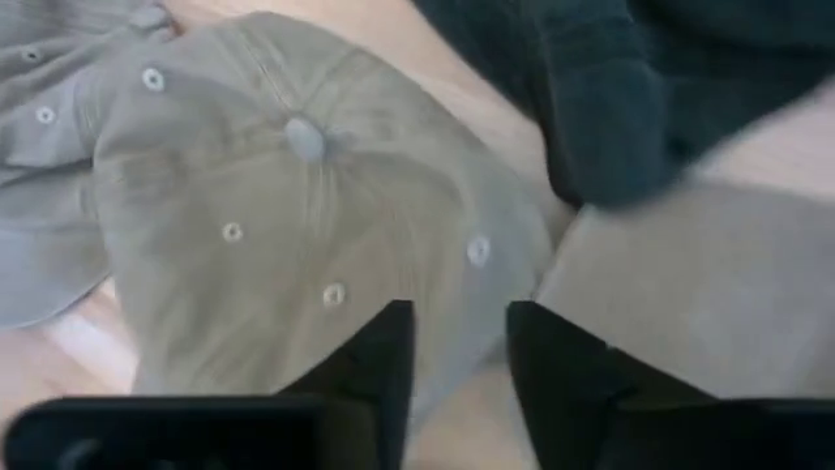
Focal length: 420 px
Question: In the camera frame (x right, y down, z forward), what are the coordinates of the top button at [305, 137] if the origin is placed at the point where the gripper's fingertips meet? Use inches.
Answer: (-2.0, -2.1, 1.7)

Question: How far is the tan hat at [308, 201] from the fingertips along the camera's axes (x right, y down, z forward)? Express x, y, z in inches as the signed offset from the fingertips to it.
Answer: (-2.3, -1.3, 2.9)

